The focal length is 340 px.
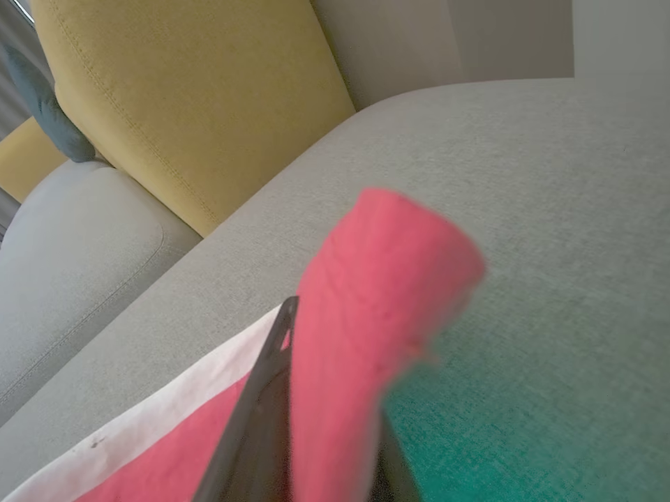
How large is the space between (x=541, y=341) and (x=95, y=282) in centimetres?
54.9

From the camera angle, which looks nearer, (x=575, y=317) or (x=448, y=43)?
(x=575, y=317)

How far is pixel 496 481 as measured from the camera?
0.108 meters

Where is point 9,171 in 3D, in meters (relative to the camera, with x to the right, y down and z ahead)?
(-2.097, -0.526, 2.044)

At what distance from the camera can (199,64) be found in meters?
0.394

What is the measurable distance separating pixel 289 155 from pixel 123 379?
0.363 meters

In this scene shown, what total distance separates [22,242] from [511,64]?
1.197 meters

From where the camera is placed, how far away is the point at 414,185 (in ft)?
0.795

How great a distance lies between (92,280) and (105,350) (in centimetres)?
26.9

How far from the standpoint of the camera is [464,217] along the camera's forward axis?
200 mm

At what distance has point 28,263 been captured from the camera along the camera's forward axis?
668mm

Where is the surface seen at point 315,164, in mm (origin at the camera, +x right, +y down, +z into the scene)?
(-20, -88, 357)

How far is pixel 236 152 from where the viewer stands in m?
0.449

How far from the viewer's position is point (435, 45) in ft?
1.371

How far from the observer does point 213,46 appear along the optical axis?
39.8cm

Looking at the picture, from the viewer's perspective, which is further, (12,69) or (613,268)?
(12,69)

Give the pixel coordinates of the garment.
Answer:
(375, 306)

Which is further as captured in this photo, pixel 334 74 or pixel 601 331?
pixel 334 74
